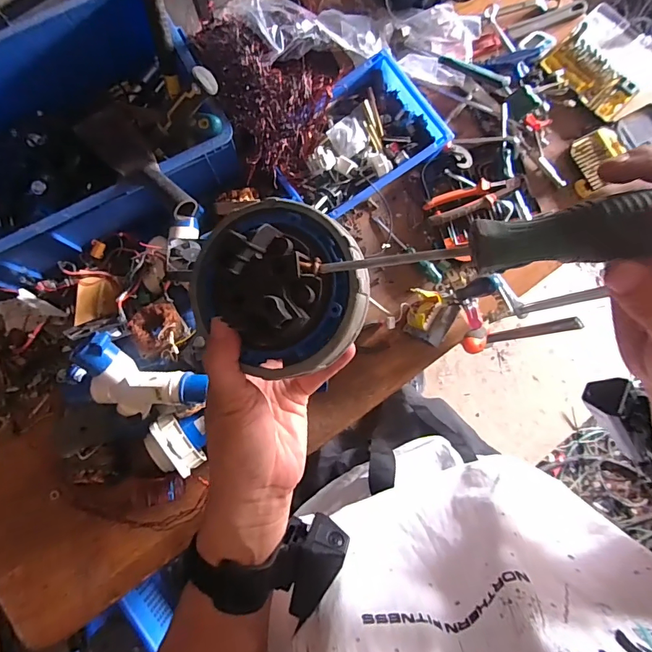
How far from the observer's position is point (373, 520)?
0.43m

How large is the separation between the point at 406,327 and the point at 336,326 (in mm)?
552

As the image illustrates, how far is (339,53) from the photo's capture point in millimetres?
828

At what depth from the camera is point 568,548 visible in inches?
13.93

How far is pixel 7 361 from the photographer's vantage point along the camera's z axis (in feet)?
2.44

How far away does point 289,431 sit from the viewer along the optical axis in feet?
0.97

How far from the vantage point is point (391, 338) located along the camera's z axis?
0.81 m

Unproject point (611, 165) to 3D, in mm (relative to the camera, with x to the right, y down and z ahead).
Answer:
(139, -79, 200)

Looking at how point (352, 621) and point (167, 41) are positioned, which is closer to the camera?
point (352, 621)

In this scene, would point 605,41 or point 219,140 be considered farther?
point 605,41

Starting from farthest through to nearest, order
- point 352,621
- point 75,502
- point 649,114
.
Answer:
point 649,114, point 75,502, point 352,621

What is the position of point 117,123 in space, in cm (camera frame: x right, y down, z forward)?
(-36.9, -35.9, 70.4)

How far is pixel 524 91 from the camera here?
819 mm

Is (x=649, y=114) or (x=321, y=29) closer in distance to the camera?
(x=321, y=29)

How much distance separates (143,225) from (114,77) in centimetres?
35.5

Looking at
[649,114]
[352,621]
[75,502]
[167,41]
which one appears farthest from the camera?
[649,114]

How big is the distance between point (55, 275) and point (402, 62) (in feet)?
2.61

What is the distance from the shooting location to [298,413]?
1.018 feet

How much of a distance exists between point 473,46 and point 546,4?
8.65 inches

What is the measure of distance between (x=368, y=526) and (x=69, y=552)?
62.2cm

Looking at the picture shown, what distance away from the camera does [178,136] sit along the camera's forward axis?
752 mm

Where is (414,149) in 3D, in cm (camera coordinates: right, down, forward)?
(17.3, -34.7, 78.9)

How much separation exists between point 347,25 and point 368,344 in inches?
24.62
